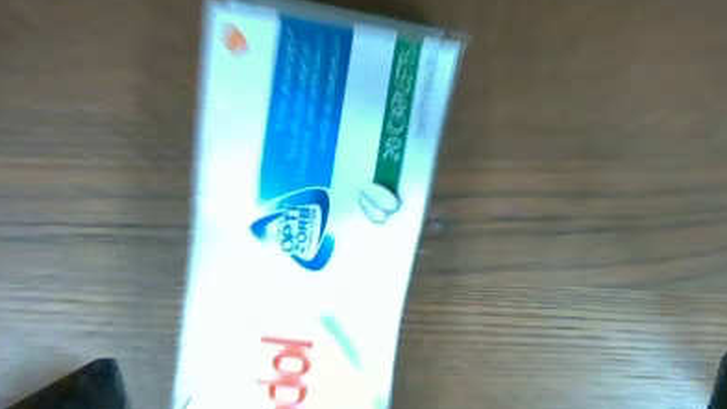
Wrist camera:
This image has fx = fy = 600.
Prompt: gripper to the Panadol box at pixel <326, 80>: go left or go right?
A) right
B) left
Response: B

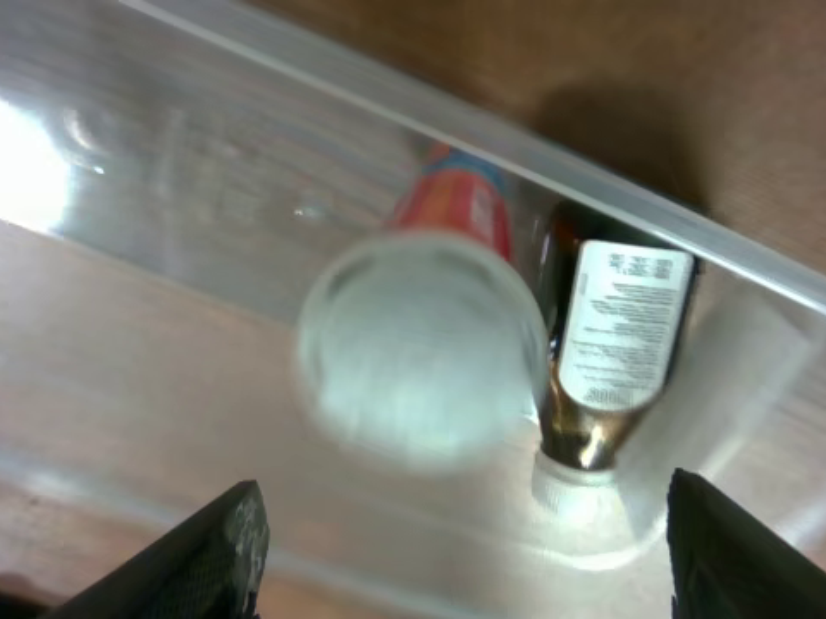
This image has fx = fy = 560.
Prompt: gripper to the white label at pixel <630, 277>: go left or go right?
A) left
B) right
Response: B

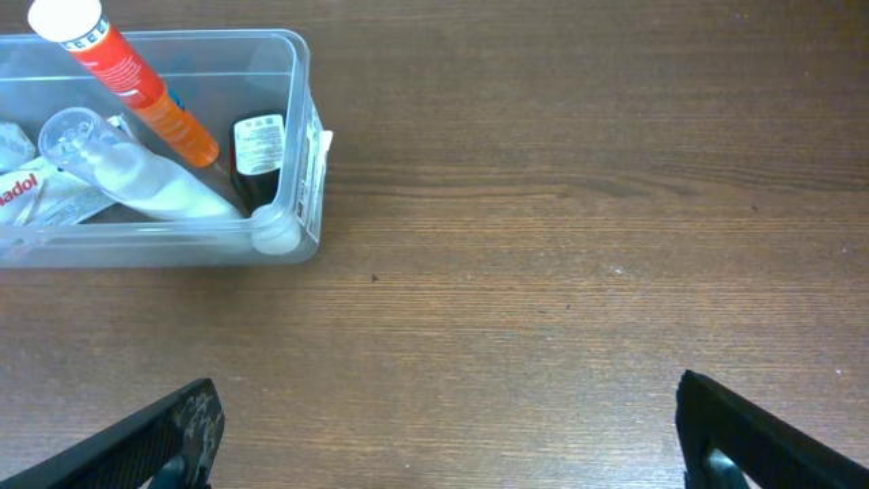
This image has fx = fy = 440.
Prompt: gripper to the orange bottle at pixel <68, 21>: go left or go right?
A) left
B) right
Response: A

